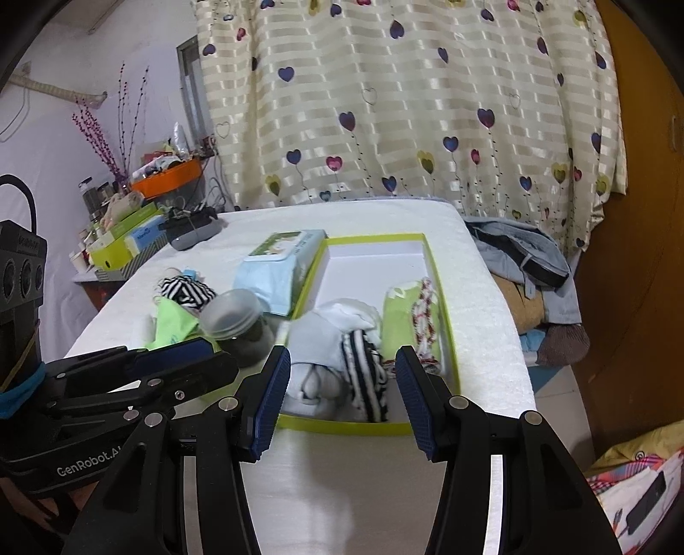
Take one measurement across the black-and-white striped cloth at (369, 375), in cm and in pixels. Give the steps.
True size ≈ 3.0 cm
Opposite edges: (347, 382), (385, 371)
Apparent size = √((385 − 347)² + (382 − 371)²) = 40 px
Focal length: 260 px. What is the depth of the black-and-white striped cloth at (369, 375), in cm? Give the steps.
Distance from the camera = focal length × true size ÷ apparent size = 260 × 3.0 ÷ 40 = 19.5 cm
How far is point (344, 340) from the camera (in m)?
0.207
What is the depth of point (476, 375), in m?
0.209
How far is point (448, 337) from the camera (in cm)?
21.7
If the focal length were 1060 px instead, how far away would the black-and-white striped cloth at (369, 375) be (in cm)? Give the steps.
Distance from the camera = focal length × true size ÷ apparent size = 1060 × 3.0 ÷ 40 = 79.5 cm
